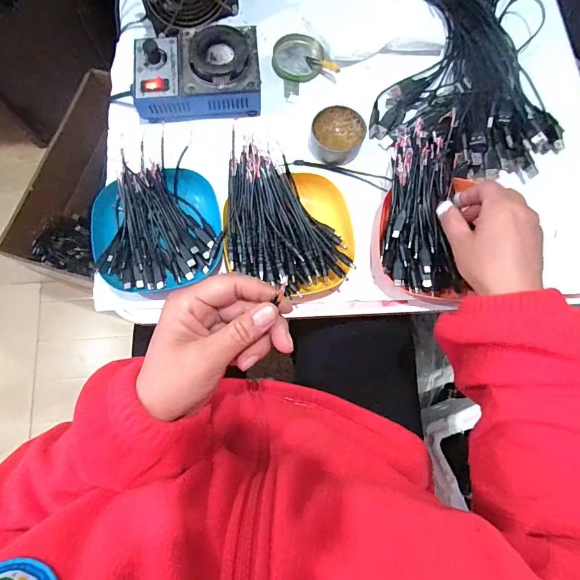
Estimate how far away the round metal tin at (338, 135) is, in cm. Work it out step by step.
Edges: (337, 105), (337, 166)
True span ≈ 7.4 cm
Apparent span = 166 - 105 = 61 px
Focal length ≈ 380 px
Distance = focal length × true span / apparent span = 380 × 7.4 / 61 = 46.1 cm
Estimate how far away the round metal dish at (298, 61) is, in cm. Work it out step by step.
Edges: (271, 58), (324, 58)
True span ≈ 6.9 cm
Apparent span = 324 - 271 = 53 px
Distance = focal length × true span / apparent span = 380 × 6.9 / 53 = 49.5 cm
